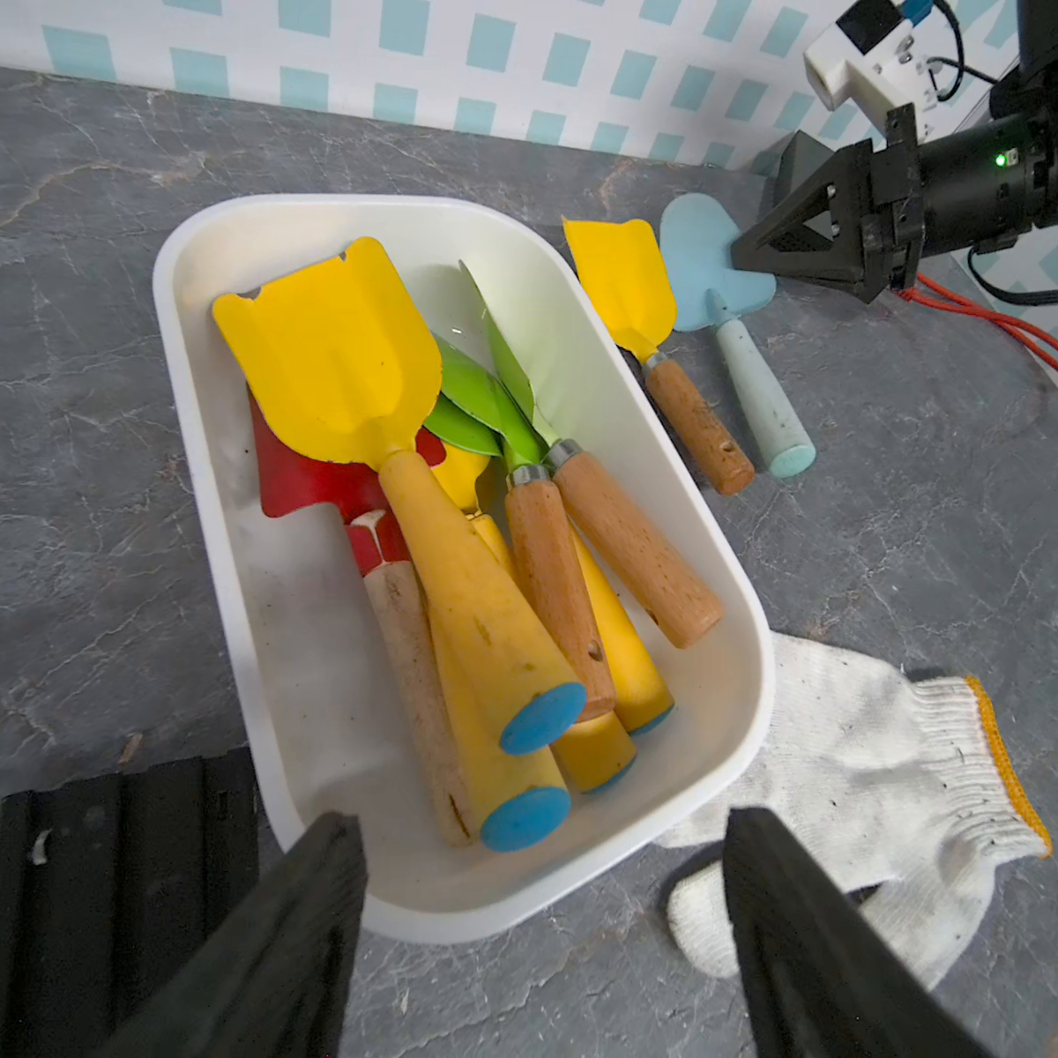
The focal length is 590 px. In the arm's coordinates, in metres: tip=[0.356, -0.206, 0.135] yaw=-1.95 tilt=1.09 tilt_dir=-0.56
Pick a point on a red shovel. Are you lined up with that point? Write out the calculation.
Red shovel: pixel (301, 482)
Spot straight below the gripper: (450, 878)
Offset right in the image ≈ -0.060 m
Offset up in the image ≈ 0.117 m
Image right, in the arm's axes = (cos(yaw), sin(yaw)) = (cos(-1.95), sin(-1.95)) = (-0.370, -0.929)
Image up, in the arm's axes = (-sin(yaw), cos(yaw)) = (0.929, -0.370)
Move = offset right × image right + offset up × image up = -0.060 × (-0.370, -0.929) + 0.117 × (0.929, -0.370) = (0.131, 0.012) m
Target = tip + move = (0.356, -0.206) + (0.131, 0.012) = (0.487, -0.194) m
Length of the move = √(0.131² + 0.012²) = 0.132 m
Lined up (within 0.02 m)? 0.132 ≥ 0.02, so no
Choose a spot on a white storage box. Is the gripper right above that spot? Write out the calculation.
White storage box: pixel (318, 699)
Spot straight below the gripper: (450, 878)
Offset right in the image ≈ -0.041 m
Offset up in the image ≈ 0.054 m
Image right, in the arm's axes = (cos(yaw), sin(yaw)) = (cos(-1.95), sin(-1.95)) = (-0.370, -0.929)
Image up, in the arm's axes = (-sin(yaw), cos(yaw)) = (0.929, -0.370)
Move = offset right × image right + offset up × image up = -0.041 × (-0.370, -0.929) + 0.054 × (0.929, -0.370) = (0.065, 0.018) m
Target = tip + move = (0.356, -0.206) + (0.065, 0.018) = (0.421, -0.188) m
Length of the move = √(0.065² + 0.018²) = 0.067 m
Lined up (within 0.02 m)? 0.067 ≥ 0.02, so no
